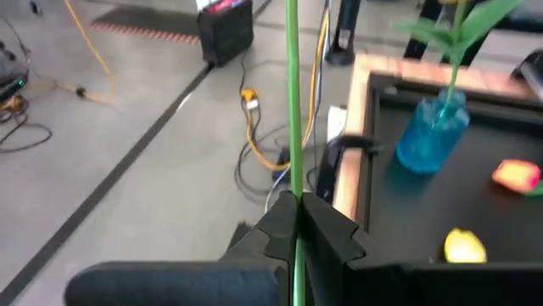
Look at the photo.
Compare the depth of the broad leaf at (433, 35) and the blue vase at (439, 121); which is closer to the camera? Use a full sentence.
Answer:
In the depth comparison of the broad leaf at (433, 35) and the blue vase at (439, 121), the closer one is the broad leaf.
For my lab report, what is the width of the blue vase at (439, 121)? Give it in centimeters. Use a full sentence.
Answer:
The real width of the blue vase at (439, 121) is roughly 6.2 centimeters.
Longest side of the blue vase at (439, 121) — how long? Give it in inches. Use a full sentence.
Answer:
The length of the blue vase at (439, 121) is about 4.5 inches.
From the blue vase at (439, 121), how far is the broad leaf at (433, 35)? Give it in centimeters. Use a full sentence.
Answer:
From the blue vase at (439, 121) to the broad leaf at (433, 35) it is 14.2 centimeters.
